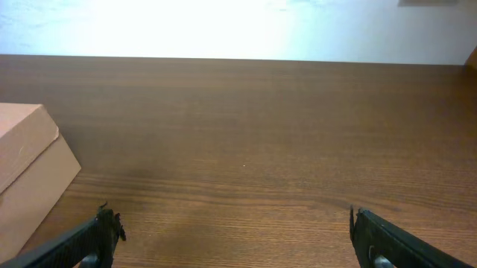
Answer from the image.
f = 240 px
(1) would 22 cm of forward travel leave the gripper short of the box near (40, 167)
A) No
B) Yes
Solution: A) No
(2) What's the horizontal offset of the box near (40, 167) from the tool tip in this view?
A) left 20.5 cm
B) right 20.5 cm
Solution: A) left 20.5 cm
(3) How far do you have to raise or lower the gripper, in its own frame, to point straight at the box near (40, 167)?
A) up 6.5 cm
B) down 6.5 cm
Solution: B) down 6.5 cm
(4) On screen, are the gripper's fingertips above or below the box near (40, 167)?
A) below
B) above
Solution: A) below
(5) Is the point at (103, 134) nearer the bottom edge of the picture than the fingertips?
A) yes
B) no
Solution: B) no
